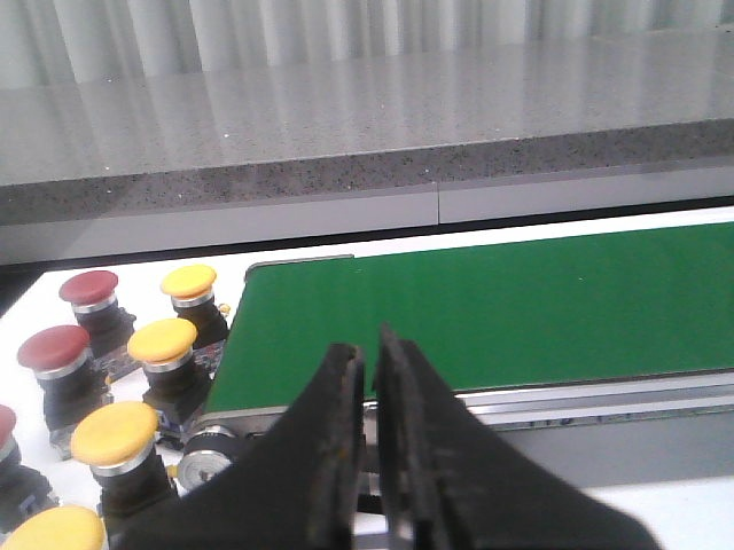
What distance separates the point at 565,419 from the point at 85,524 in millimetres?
220

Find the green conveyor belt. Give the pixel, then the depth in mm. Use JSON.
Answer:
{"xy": [482, 303], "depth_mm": 341}

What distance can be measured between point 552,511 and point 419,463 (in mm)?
20

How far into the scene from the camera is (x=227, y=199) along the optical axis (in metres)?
0.567

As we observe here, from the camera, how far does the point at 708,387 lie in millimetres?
273

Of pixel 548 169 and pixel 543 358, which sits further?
pixel 548 169

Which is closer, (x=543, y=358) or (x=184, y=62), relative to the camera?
(x=543, y=358)

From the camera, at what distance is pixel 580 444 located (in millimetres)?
288

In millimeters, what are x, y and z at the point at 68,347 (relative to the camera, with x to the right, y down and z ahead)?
(-174, 57, 329)

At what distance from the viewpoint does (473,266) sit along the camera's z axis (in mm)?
382

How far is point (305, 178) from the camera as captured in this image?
55.6 centimetres

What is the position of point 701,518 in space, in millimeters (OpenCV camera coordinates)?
(165, 133, 279)

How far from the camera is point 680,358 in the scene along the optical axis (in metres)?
0.281

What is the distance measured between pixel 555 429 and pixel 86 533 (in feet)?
0.699

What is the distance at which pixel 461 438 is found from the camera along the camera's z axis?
0.259ft

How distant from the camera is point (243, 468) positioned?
70 millimetres

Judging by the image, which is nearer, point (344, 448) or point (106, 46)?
point (344, 448)

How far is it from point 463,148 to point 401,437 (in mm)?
481
